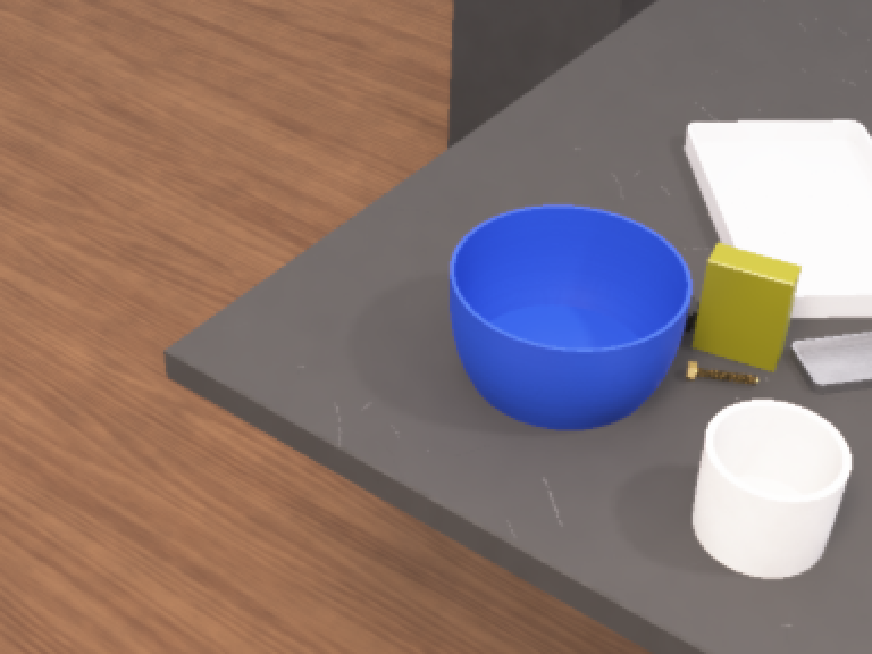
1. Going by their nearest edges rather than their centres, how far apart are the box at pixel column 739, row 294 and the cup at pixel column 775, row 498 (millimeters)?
115
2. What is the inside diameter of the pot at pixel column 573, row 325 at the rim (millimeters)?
166
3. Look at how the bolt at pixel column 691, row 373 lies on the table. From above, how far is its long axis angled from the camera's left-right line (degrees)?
11
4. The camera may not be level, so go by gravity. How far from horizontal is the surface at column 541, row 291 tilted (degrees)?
69
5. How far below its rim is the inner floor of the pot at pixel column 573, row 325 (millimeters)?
83
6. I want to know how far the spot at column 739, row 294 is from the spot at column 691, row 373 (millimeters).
68
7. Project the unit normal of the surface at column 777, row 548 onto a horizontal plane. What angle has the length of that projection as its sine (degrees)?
88
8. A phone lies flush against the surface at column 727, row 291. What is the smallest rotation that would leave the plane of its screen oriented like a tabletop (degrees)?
90
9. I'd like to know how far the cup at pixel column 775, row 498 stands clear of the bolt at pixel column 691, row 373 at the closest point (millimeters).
93
